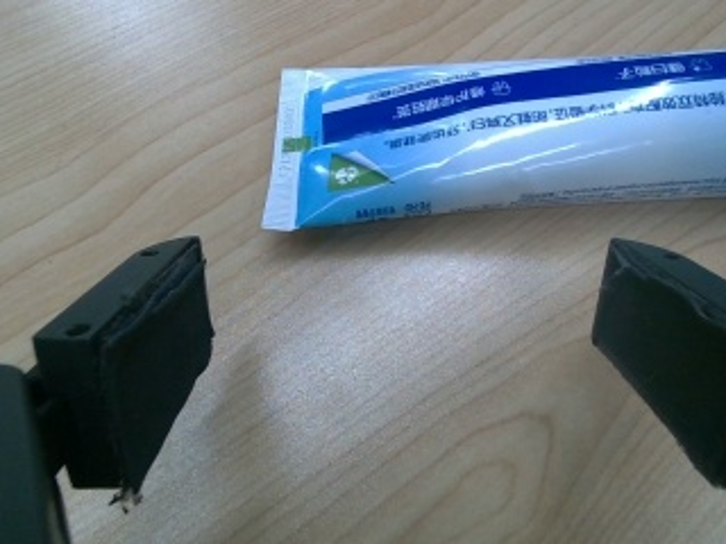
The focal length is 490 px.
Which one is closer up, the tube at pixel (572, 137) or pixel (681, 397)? pixel (681, 397)
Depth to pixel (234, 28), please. 17.4 cm
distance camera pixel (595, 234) 13.4 cm
